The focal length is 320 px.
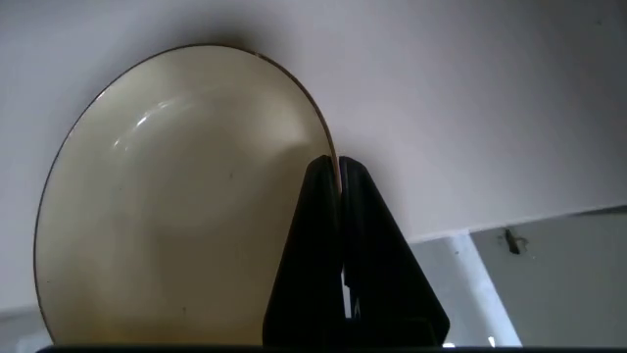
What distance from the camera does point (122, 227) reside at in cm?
16.4

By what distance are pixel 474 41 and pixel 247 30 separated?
0.391ft

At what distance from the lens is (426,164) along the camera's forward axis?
155mm

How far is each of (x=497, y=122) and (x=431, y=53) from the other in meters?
0.046

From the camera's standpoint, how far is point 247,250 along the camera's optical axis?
155mm

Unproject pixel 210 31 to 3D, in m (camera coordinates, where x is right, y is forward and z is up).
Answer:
(-0.058, 0.183, 0.081)

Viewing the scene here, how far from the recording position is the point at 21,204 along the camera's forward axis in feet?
0.622

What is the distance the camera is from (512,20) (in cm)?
15.7

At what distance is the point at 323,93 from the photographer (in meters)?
0.167

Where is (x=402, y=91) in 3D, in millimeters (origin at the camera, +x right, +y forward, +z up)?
(45, 161, 42)

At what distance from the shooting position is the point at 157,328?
0.149 metres

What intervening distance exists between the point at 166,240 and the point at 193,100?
73 millimetres

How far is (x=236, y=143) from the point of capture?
160 millimetres

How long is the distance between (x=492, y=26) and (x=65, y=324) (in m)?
0.243

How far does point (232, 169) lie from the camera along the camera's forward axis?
0.160 meters

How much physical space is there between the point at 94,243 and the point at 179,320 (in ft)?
0.190

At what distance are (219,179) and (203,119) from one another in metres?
0.032

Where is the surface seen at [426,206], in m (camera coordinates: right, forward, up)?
(0.054, 0.152, -0.015)
